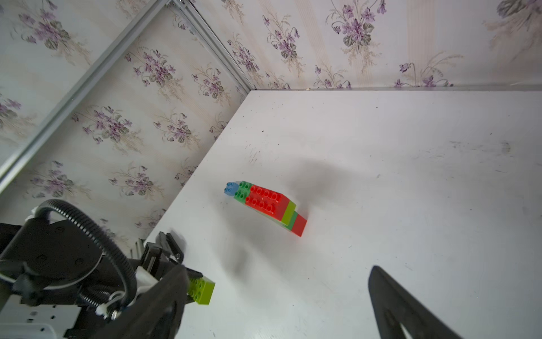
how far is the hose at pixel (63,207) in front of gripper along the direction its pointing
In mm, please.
Close to 78 mm.
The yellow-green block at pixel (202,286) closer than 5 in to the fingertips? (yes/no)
no
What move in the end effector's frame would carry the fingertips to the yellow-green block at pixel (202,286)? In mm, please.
The gripper should go 119 mm left, 214 mm down and 136 mm forward.
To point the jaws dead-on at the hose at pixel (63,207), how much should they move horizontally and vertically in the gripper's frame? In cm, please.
The sideways and vertical offset from the gripper's axis to the hose at pixel (63,207) is 19.6 cm left and 2.1 cm down.
